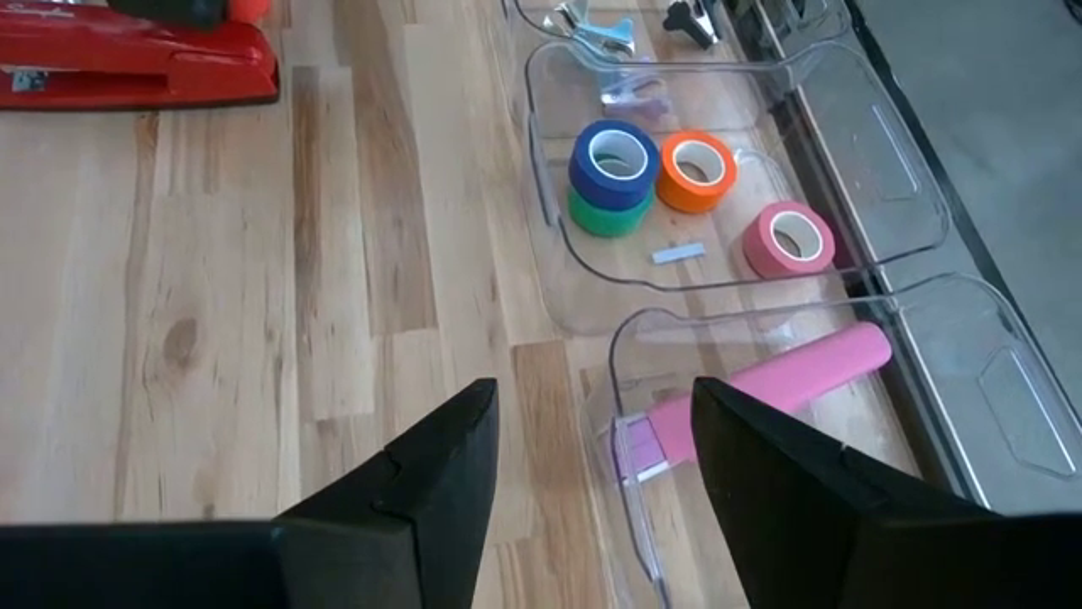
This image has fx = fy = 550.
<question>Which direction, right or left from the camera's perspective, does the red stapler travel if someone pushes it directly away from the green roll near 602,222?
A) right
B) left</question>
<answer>B</answer>
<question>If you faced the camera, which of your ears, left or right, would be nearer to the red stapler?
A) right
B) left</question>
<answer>A</answer>
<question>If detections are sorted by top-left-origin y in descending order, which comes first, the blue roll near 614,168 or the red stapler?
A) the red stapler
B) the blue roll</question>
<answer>B</answer>
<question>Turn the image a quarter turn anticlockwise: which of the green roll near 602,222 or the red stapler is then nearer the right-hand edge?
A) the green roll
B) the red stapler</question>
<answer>A</answer>
